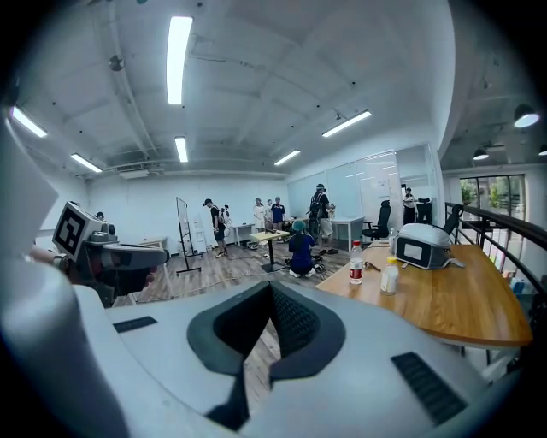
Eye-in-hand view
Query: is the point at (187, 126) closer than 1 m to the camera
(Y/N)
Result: N
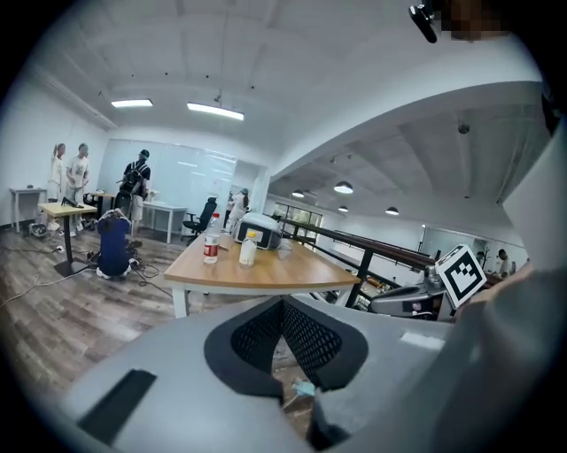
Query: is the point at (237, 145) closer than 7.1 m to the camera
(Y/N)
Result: Y
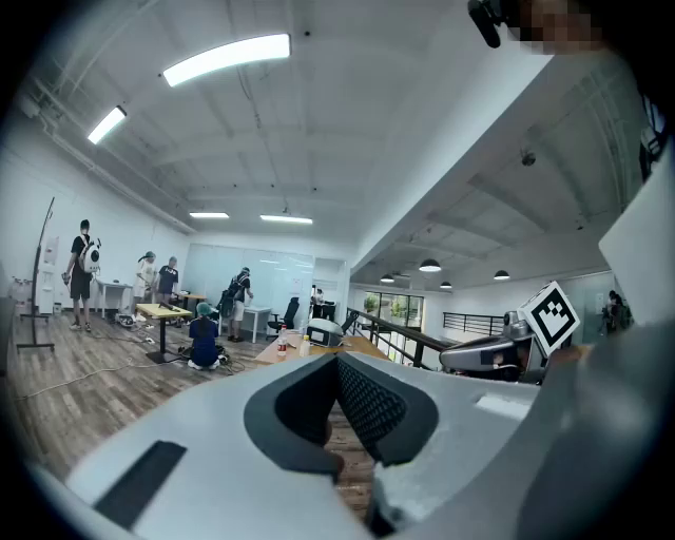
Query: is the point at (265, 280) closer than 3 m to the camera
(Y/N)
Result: N
